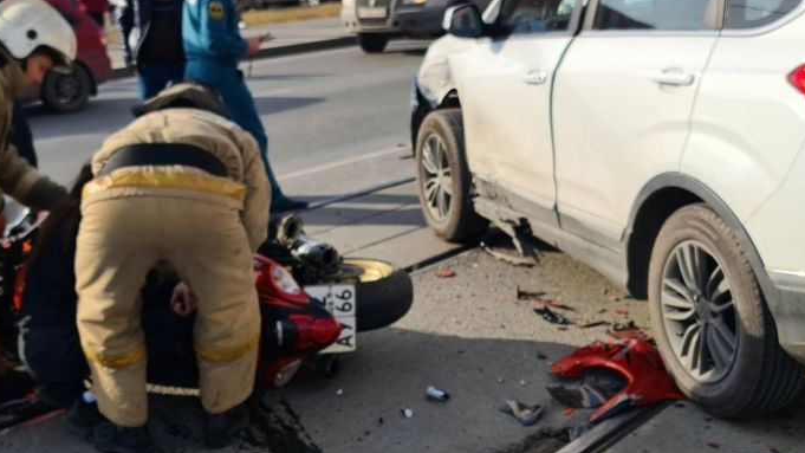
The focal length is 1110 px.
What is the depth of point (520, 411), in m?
4.279
